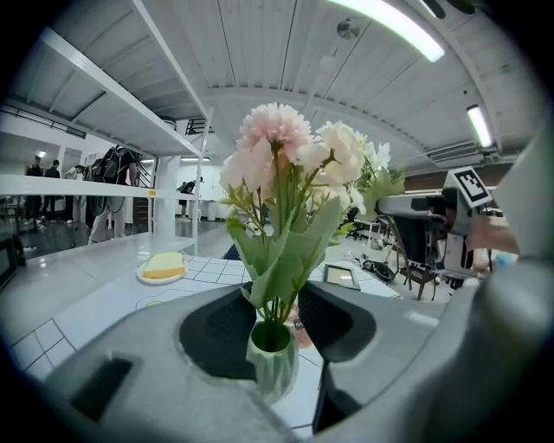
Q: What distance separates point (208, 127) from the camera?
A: 43.1in.
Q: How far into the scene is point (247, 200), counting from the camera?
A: 3.6in.
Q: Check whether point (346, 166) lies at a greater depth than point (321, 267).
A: No.
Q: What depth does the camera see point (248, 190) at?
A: 3.5in.
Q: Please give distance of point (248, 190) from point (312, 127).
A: 132.3in.
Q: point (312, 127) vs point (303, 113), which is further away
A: Point (312, 127).
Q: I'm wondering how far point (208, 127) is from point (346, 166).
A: 61.1in.
